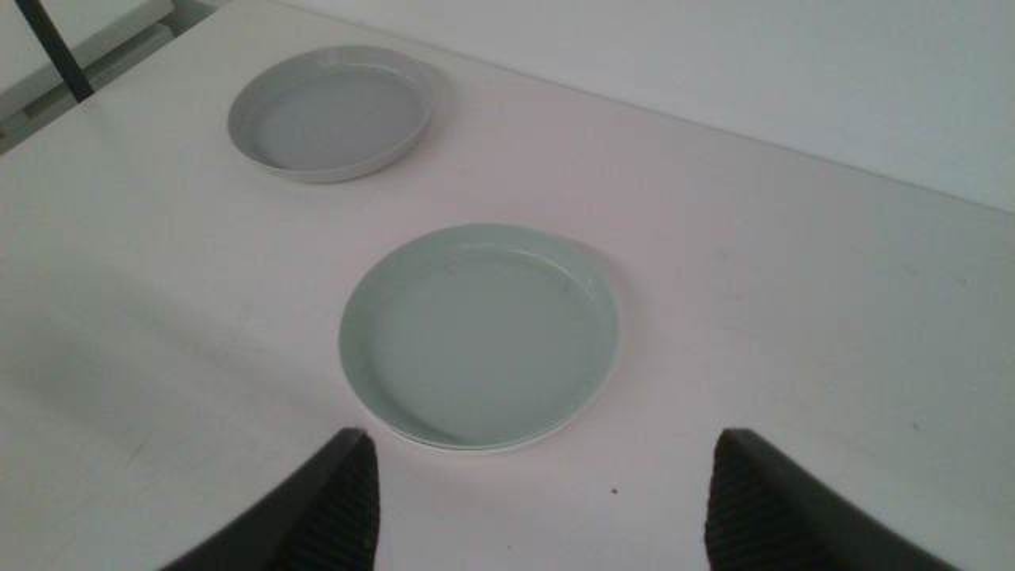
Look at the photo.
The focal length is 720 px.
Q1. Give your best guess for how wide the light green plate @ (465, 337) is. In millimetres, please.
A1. 188mm

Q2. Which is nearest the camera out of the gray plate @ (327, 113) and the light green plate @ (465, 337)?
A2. The light green plate

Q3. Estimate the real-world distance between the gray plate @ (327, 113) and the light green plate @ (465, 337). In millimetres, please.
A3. 297mm

